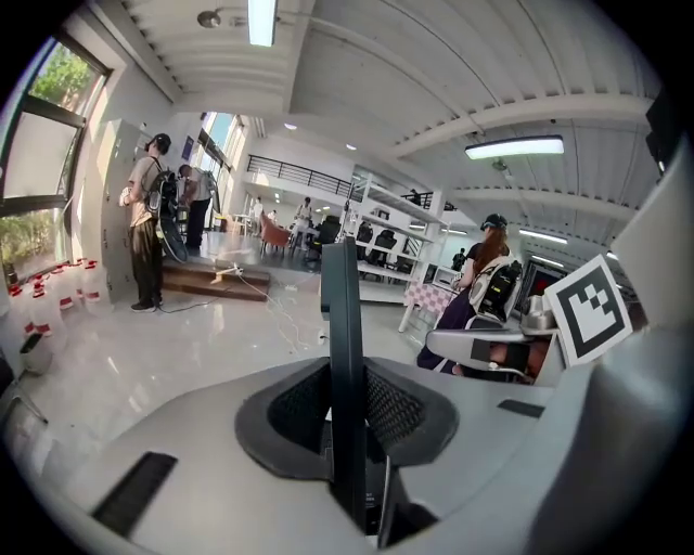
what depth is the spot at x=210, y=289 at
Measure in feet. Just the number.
6
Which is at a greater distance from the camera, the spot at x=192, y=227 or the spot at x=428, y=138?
spot at x=192, y=227
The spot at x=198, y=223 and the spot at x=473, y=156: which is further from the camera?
spot at x=198, y=223
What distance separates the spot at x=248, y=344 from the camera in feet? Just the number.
4
